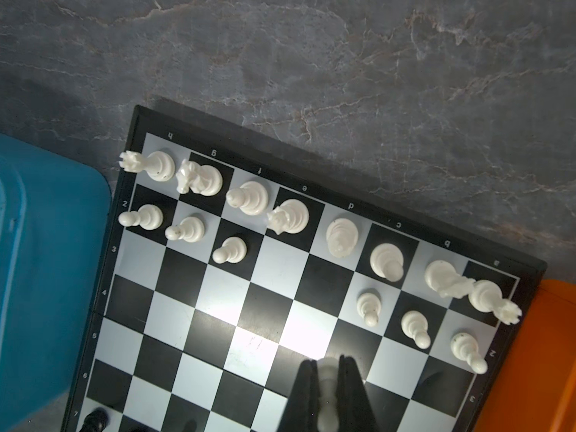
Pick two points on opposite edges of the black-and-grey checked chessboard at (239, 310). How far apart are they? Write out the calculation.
Physical span ≈ 27.7 cm
Edges: (99, 277), (495, 372)
Apparent span = sqrt((495 - 99)^2 + (372 - 277)^2) = 407 px
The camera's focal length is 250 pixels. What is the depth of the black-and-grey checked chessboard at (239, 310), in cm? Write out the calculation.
Depth = focal length * physical span / apparent span = 250 * 27.7 / 407 = 17.0 cm
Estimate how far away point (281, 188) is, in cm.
16.3
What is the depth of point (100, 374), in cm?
18.9
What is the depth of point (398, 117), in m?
0.169
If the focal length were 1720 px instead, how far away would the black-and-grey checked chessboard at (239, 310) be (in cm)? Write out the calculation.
Depth = focal length * physical span / apparent span = 1720 * 27.7 / 407 = 117.1 cm
